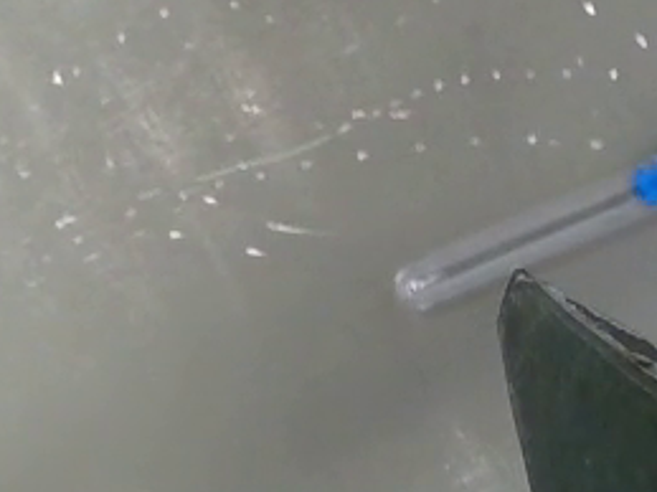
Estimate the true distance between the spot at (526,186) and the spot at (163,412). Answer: 0.119 m
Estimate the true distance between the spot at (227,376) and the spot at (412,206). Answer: 0.070 m
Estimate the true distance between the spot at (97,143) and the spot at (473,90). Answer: 0.106 m
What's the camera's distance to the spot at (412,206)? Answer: 0.276 m
